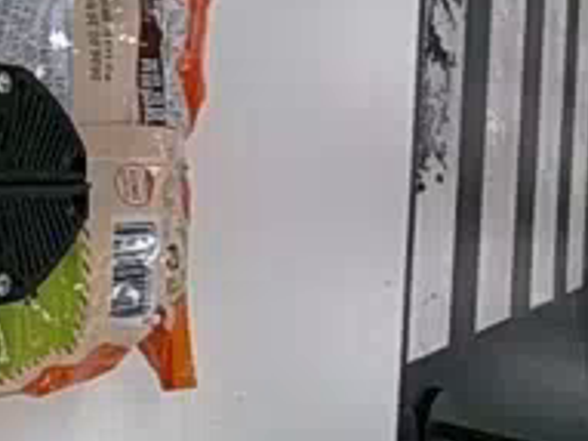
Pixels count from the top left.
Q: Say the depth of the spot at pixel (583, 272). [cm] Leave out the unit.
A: 511.6
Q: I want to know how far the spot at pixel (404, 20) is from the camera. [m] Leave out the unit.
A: 0.542
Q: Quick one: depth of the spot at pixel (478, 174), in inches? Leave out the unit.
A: 117.2
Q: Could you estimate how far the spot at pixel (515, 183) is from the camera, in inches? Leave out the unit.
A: 136.8
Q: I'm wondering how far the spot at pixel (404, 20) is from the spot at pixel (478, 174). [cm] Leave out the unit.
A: 254.2
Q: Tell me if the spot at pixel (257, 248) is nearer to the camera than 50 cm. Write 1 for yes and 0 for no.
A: 1
